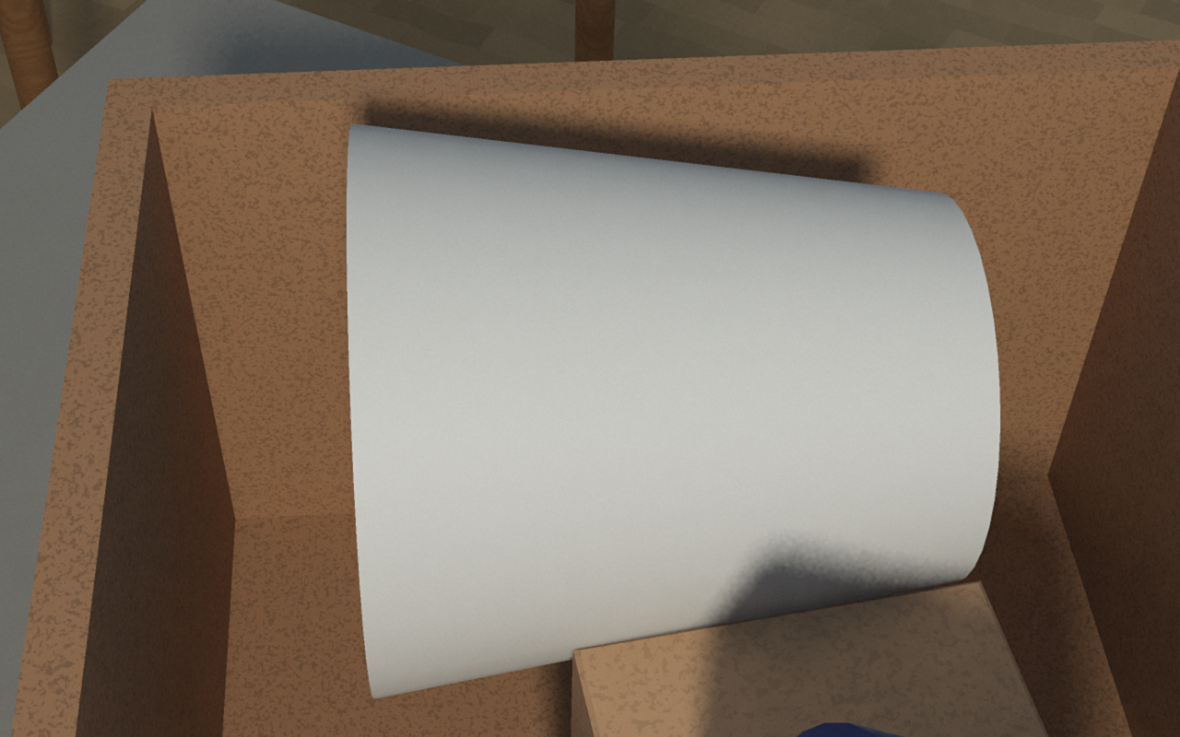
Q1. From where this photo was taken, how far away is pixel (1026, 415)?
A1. approximately 40.0 cm

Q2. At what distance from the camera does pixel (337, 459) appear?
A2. approximately 39.2 cm

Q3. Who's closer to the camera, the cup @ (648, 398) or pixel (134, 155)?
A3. the cup @ (648, 398)

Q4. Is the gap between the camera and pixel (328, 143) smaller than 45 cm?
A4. yes

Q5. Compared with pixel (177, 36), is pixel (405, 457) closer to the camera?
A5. yes

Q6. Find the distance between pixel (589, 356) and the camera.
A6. approximately 24.8 cm

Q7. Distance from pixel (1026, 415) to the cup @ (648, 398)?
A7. approximately 17.4 cm

